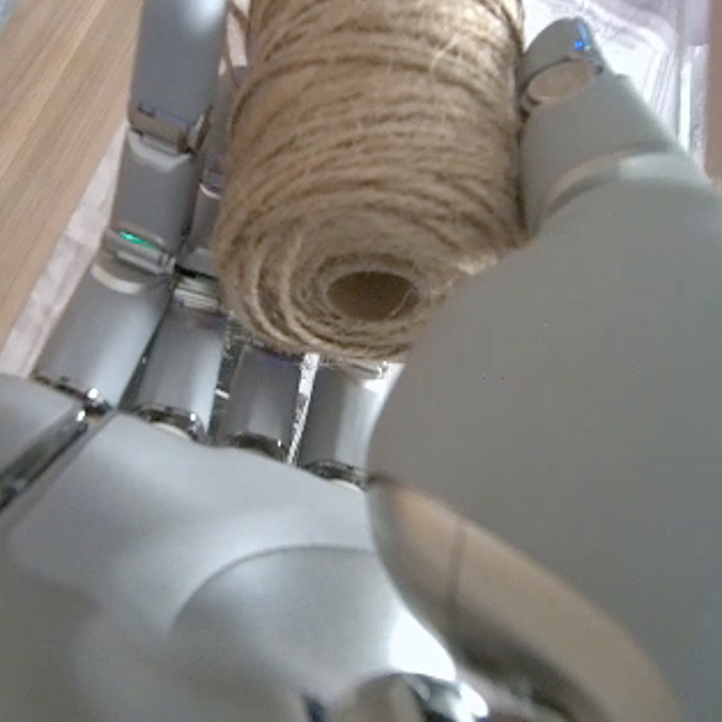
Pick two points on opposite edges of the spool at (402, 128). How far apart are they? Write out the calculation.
Real span ≈ 5.1 cm
Edge pixels: (231, 128), (518, 128)
Apparent span = 518 - 231 = 287 px
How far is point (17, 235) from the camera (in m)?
0.429
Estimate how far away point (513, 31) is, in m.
0.096
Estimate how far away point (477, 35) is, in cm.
8.9
